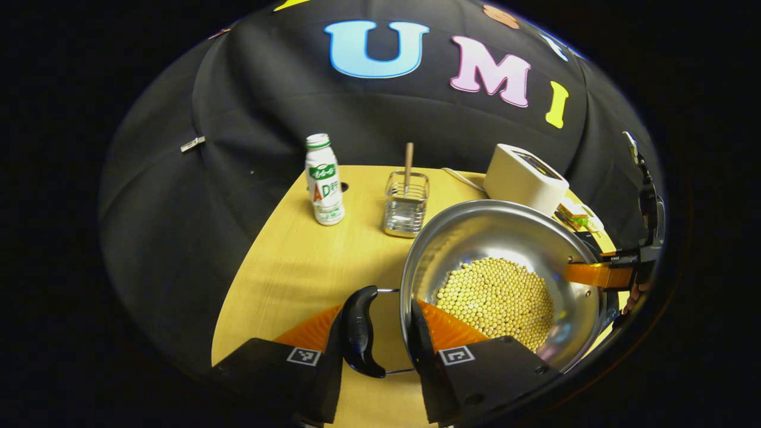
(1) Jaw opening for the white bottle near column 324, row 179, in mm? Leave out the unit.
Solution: 57
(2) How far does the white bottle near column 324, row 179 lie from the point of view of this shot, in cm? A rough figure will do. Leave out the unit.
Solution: 31
